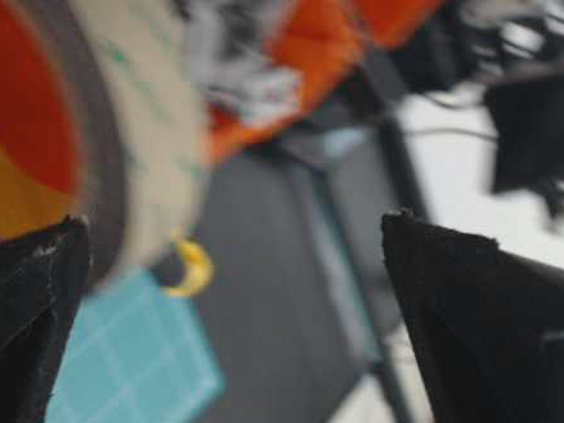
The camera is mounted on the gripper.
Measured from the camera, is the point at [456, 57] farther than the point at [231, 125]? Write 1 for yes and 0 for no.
1
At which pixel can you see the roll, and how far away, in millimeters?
[139, 89], 178 mm
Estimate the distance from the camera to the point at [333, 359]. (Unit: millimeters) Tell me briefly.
Around 813 mm.
